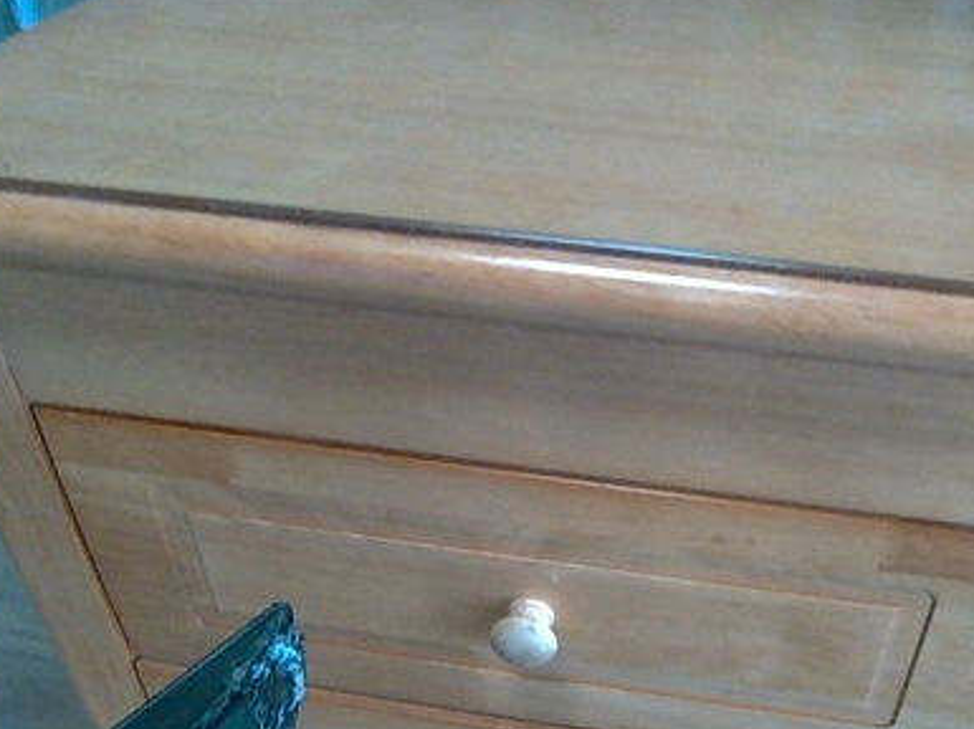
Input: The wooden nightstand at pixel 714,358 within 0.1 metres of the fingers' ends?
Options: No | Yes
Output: No
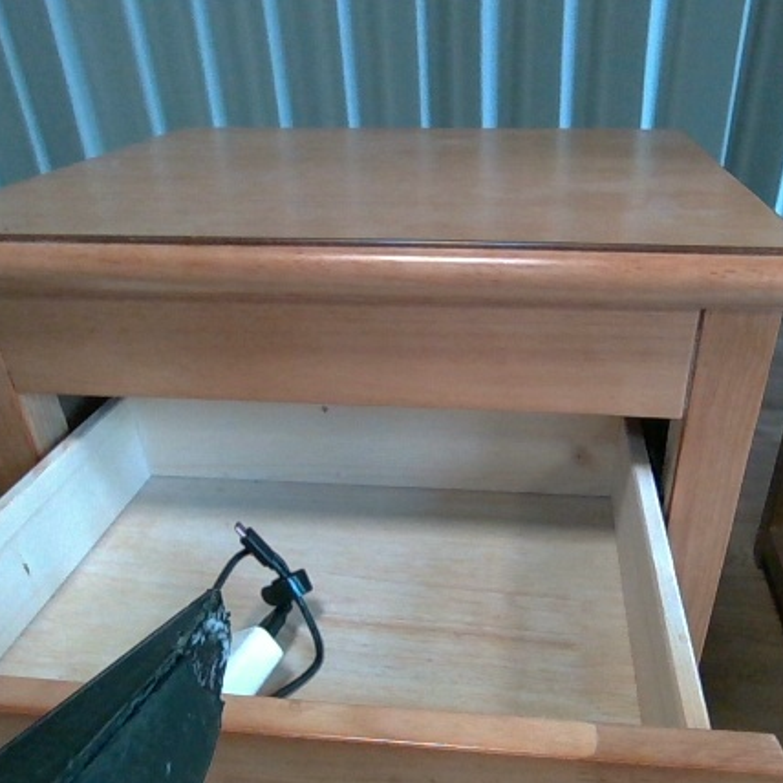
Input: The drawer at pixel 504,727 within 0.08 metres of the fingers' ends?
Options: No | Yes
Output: No
